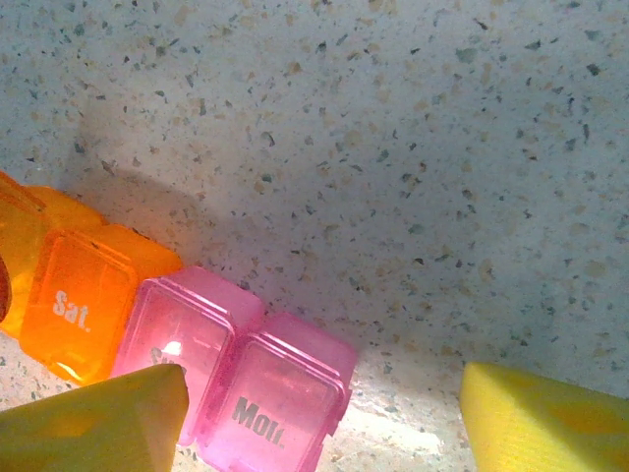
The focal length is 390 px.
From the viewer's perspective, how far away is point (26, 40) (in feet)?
0.395

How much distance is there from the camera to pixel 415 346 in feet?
0.335

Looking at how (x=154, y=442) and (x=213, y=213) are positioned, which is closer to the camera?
(x=154, y=442)

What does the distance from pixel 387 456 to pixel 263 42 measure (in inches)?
4.68

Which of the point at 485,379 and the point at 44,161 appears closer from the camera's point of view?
the point at 485,379

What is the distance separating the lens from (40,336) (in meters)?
0.103

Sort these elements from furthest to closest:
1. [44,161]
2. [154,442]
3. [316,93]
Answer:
[44,161] → [316,93] → [154,442]

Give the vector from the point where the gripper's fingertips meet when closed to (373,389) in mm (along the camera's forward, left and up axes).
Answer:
(13, -15, -7)

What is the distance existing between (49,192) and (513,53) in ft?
0.432

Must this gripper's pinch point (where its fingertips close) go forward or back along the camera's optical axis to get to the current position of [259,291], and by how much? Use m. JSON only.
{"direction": "forward", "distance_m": 0.018}

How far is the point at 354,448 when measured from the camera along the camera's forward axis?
0.110 meters

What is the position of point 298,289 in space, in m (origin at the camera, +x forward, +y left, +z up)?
(0.108, 0.005, -0.014)

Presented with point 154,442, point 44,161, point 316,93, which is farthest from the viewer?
point 44,161

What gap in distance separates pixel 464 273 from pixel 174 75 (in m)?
0.097

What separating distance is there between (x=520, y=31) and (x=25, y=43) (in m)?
0.144

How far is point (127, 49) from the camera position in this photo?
0.112 meters

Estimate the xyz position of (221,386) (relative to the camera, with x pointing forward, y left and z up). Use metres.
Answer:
(0.094, 0.023, -0.036)

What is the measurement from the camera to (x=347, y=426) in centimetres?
11.0

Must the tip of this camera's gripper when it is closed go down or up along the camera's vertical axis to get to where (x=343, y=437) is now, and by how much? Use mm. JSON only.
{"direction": "down", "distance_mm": 22}

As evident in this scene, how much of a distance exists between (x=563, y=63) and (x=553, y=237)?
4.0 cm

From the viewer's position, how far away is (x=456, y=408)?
0.101 metres

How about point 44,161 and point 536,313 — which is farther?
point 44,161

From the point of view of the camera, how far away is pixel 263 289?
0.111 metres

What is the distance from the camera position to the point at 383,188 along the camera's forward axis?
99mm

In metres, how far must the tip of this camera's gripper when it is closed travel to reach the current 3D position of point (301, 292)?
0.026

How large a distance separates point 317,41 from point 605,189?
7.8cm

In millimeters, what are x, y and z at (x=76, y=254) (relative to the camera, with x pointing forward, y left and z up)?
(99, 62, -4)
